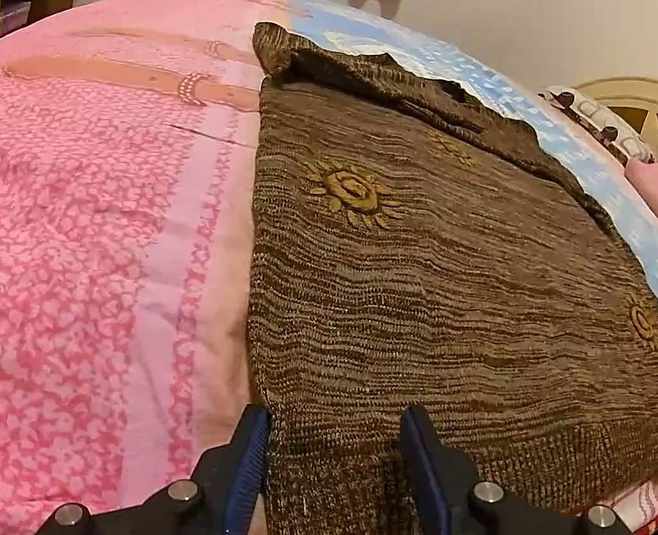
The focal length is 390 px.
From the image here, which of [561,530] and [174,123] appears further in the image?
[174,123]

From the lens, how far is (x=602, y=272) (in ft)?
0.885

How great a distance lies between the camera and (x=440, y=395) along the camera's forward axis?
5.46 inches

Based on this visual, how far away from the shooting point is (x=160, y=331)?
117 mm

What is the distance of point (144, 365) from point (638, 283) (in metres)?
0.405

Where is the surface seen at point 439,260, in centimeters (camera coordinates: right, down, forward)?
(5.4, -0.4, 18.9)

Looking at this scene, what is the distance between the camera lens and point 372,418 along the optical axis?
4.81 inches

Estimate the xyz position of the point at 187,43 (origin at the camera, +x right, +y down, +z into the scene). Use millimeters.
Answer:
(-119, -195, 283)

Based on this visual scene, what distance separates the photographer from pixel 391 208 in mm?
203

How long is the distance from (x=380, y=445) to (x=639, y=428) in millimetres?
190

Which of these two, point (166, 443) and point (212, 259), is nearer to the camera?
point (166, 443)

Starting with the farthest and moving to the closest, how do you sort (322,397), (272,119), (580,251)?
1. (580,251)
2. (272,119)
3. (322,397)

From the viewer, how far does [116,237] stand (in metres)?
0.130

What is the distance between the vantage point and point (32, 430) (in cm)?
7.9

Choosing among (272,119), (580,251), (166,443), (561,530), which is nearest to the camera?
(561,530)

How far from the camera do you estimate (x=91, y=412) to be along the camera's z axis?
0.091 m

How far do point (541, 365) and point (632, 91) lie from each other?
6.169ft

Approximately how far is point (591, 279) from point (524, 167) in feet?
0.497

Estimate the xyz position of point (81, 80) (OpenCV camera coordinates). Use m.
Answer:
(-0.148, -0.119, 0.184)

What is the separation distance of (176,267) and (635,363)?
292 mm

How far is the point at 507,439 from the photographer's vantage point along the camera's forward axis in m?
0.135

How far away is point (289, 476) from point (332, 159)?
0.551ft

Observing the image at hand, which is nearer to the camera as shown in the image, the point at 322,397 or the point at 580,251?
the point at 322,397
